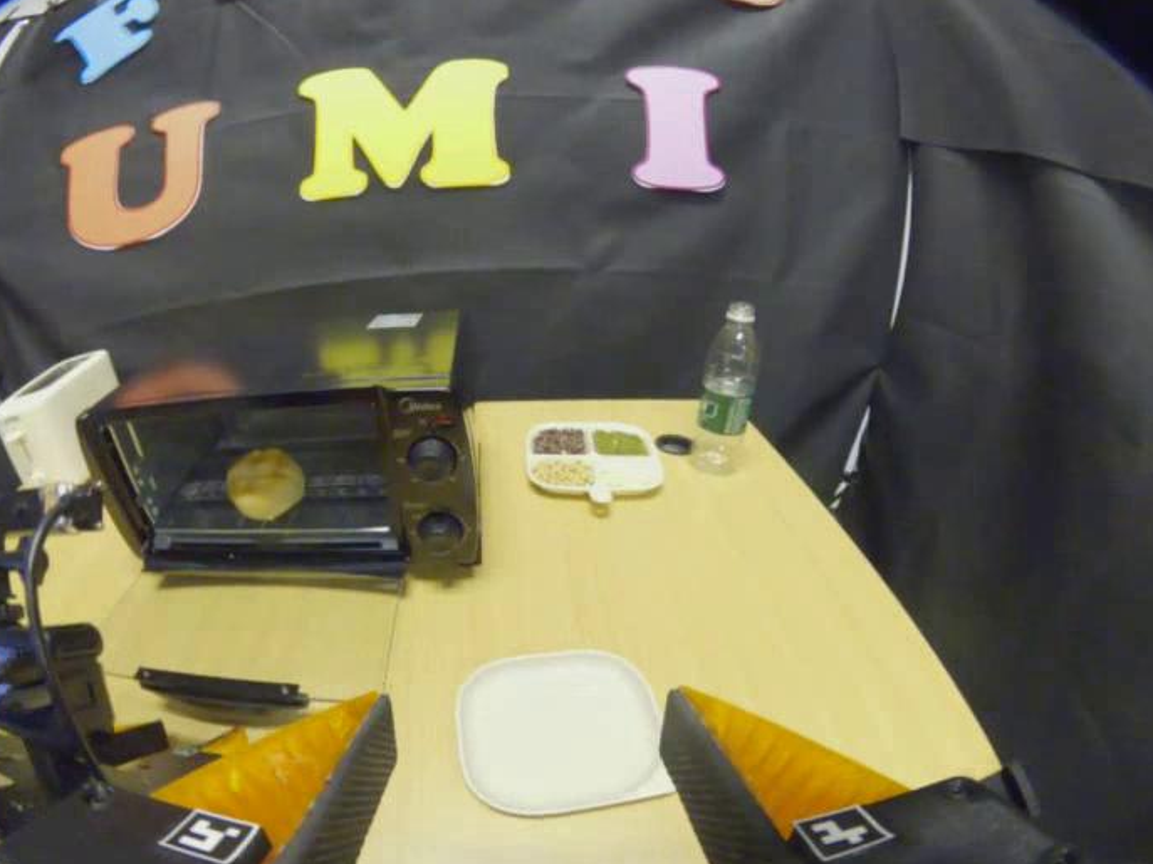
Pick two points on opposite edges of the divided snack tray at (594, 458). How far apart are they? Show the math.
Real size ~ 15.9 cm
Opposite edges: (526, 463), (662, 463)
Size in pixels = 662 - 526 = 136 px
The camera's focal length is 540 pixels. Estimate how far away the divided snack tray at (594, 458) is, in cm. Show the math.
Depth = focal length * real size / size in pixels = 540 * 15.9 / 136 = 63.1 cm
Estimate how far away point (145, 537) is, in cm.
41.9
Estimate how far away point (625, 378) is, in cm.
92.4
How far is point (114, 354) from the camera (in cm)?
75.3
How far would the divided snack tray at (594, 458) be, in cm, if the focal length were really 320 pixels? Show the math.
Depth = focal length * real size / size in pixels = 320 * 15.9 / 136 = 37.4 cm
